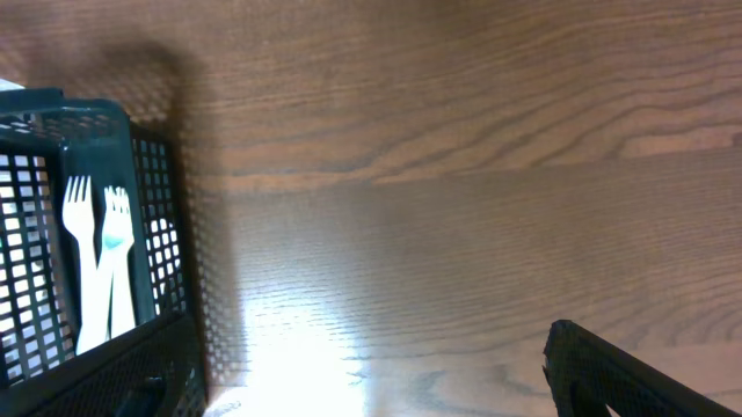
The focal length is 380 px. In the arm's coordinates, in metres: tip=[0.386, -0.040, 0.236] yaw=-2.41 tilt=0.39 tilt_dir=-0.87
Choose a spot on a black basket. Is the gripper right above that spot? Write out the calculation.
Black basket: pixel (67, 137)
Spot straight below the gripper: (365, 235)
Gap right in the picture ≈ -0.251 m
Gap up in the picture ≈ 0.084 m
Picture right, in the arm's axes = (cos(yaw), sin(yaw)) = (cos(-2.41), sin(-2.41)) = (-0.744, -0.668)
Picture up, in the arm's axes = (-sin(yaw), cos(yaw)) = (0.668, -0.744)
Move = gap right × picture right + gap up × picture up = -0.251 × (-0.744, -0.668) + 0.084 × (0.668, -0.744) = (0.243, 0.105) m
Goal = tip + move = (0.386, -0.040) + (0.243, 0.105) = (0.629, 0.065) m
Distance to move = √(0.243² + 0.105²) = 0.265 m
Lined up (within 0.02 m)? 0.265 ≥ 0.02, so no
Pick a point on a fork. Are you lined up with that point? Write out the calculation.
Fork: pixel (78, 219)
Spot straight below the gripper: (365, 235)
Gap right in the picture ≈ -0.254 m
Gap up in the picture ≈ 0.014 m
Picture right, in the arm's axes = (cos(yaw), sin(yaw)) = (cos(-2.41), sin(-2.41)) = (-0.744, -0.668)
Picture up, in the arm's axes = (-sin(yaw), cos(yaw)) = (0.668, -0.744)
Move = gap right × picture right + gap up × picture up = -0.254 × (-0.744, -0.668) + 0.014 × (0.668, -0.744) = (0.198, 0.159) m
Goal = tip + move = (0.386, -0.040) + (0.198, 0.159) = (0.584, 0.119) m
Distance to move = √(0.198² + 0.159²) = 0.254 m
Lined up (within 0.02 m)? 0.254 ≥ 0.02, so no
